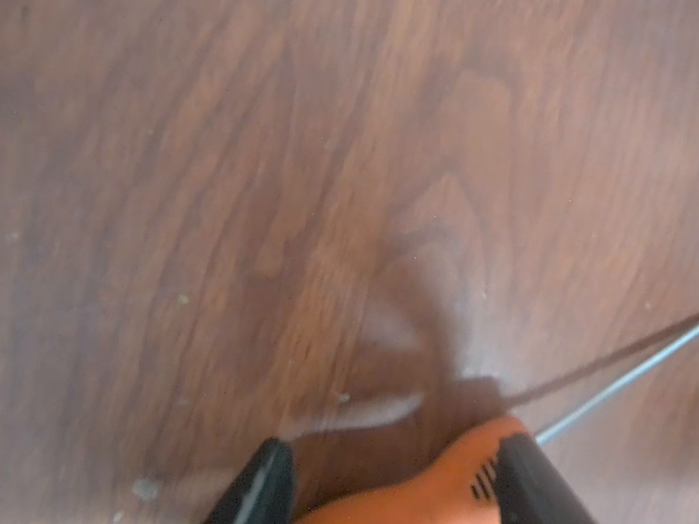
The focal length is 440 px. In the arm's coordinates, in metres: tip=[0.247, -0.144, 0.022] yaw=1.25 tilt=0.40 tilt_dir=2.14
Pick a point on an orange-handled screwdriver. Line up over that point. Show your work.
Orange-handled screwdriver: at (413, 502)
Where the gripper would land: (386, 415)
Error right in the image ≈ 0.002 m
Error up in the image ≈ -0.009 m
Image right, in the arm's axes = (cos(yaw), sin(yaw)) = (cos(1.25), sin(1.25)) = (0.315, 0.949)
Image up, in the arm's axes = (-sin(yaw), cos(yaw)) = (-0.949, 0.315)
Move = error right · image right + error up · image up = 0.002 · (0.315, 0.949) + (-0.009) · (-0.949, 0.315) = (0.009, -0.001) m
Target = tip + move = (0.247, -0.144) + (0.009, -0.001) = (0.256, -0.145) m
Length of the move = √(0.009² + (-0.001)²) = 0.009 m
Lined up before the move (within 0.02 m)? 0.009 < 0.02, so yes
